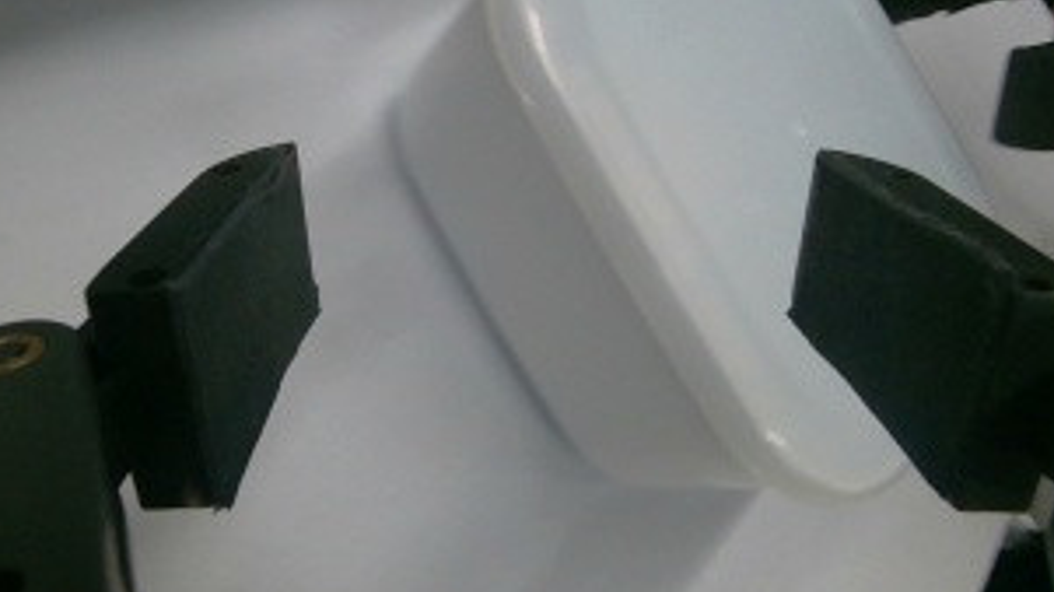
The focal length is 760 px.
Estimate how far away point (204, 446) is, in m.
0.077
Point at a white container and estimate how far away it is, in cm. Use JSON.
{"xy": [670, 50], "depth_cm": 15.0}
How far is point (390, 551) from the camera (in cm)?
15.2
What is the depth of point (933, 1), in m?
0.211
